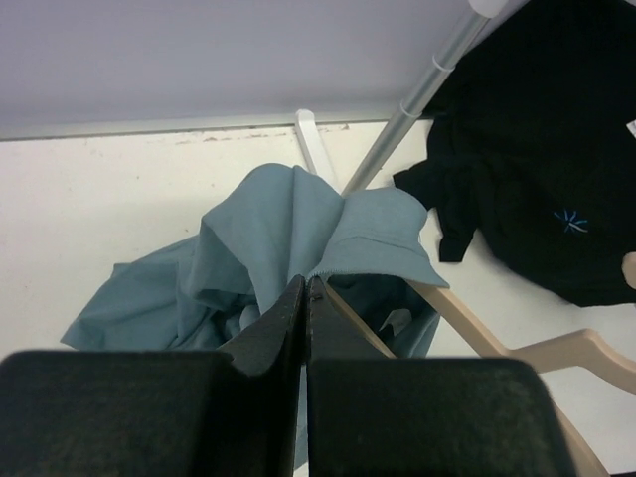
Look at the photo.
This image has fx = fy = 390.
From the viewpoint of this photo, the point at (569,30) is 52.8 cm away.
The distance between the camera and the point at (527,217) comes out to 62.1 cm.
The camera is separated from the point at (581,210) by 56.0 cm.
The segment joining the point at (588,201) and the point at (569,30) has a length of 23.8 cm.
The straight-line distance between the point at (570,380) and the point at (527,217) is 26.5 cm.
